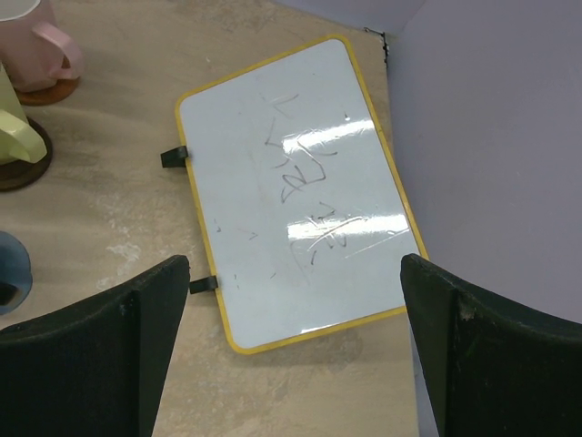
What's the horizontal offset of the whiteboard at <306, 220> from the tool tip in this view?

Right 1.0 centimetres.

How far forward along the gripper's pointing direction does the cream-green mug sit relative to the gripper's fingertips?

14.3 centimetres.

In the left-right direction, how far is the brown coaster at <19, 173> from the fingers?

Left 27.8 centimetres.

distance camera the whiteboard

36.2 centimetres.

